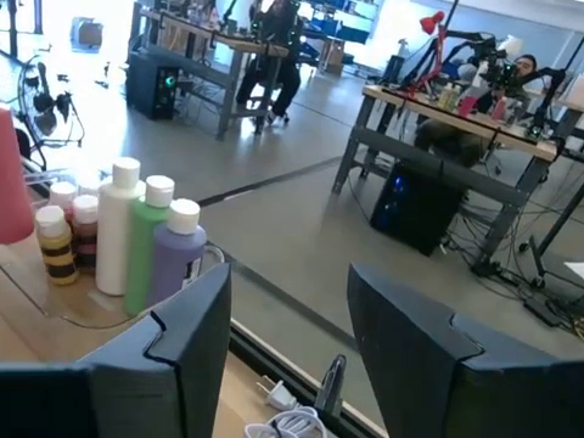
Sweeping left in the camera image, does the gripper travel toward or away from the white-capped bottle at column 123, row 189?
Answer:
toward
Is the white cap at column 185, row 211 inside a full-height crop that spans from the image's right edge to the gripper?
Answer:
no
